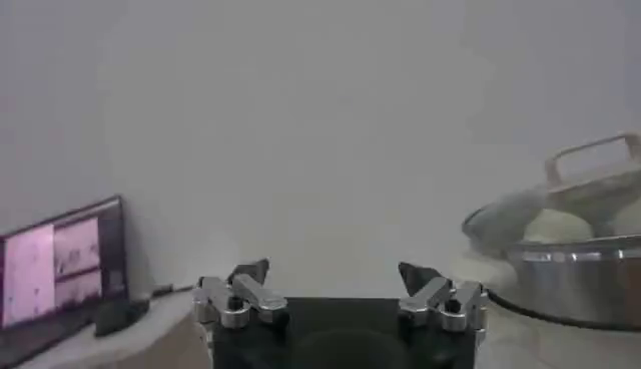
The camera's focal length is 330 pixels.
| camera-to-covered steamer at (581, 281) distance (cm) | 26.3 |
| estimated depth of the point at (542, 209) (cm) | 46.6 |
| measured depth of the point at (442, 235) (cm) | 70.7 |
